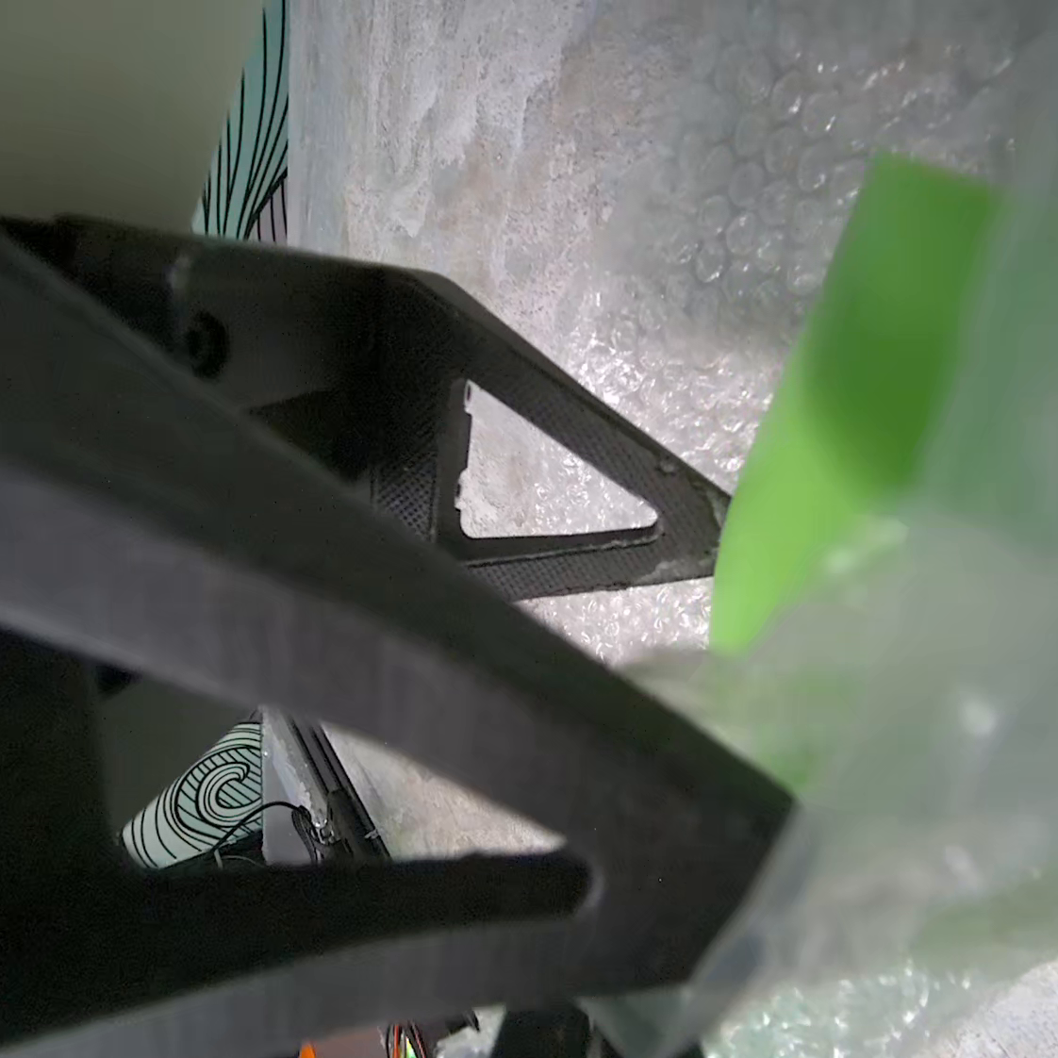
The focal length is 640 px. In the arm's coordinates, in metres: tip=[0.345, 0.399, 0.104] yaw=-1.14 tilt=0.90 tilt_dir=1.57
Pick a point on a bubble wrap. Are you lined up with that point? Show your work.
Bubble wrap: at (649, 1019)
Where the gripper would land, going straight down: (876, 744)
Error right in the image ≈ 0.026 m (measured parallel to the ground, though from here the point appears left of the landing spot)
Error up in the image ≈ 0.010 m (measured parallel to the ground, though from here the point appears below the landing spot)
Image right, in the arm's axes = (cos(yaw), sin(yaw)) = (cos(-1.14), sin(-1.14)) = (0.418, -0.909)
Image up, in the arm's axes = (-sin(yaw), cos(yaw)) = (0.909, 0.418)
Move = error right × image right + error up × image up = 0.026 × (0.418, -0.909) + 0.010 × (0.909, 0.418) = (0.020, -0.019) m
Target = tip + move = (0.345, 0.399) + (0.020, -0.019) = (0.365, 0.380) m
Distance to move = √(0.020² + (-0.019)²) = 0.028 m
Lined up (within 0.02 m)? 0.028 ≥ 0.02, so no
